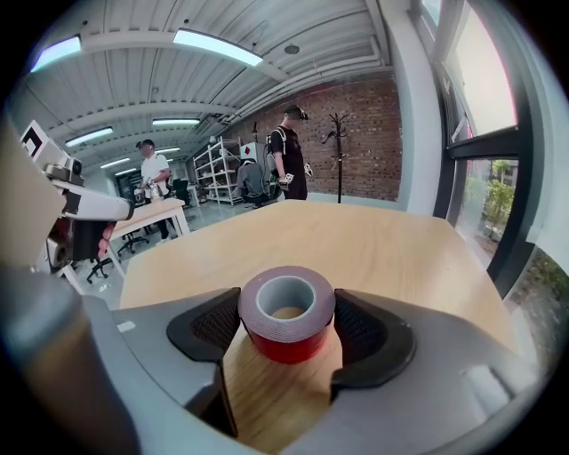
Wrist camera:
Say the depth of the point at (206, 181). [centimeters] That's 502 centimeters.
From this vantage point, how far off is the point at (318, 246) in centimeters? It's about 23 centimeters away.
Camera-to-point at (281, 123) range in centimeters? About 259 centimeters.
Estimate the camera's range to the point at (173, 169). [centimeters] 480 centimeters.
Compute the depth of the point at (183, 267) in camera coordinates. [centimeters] Approximately 20 centimeters.
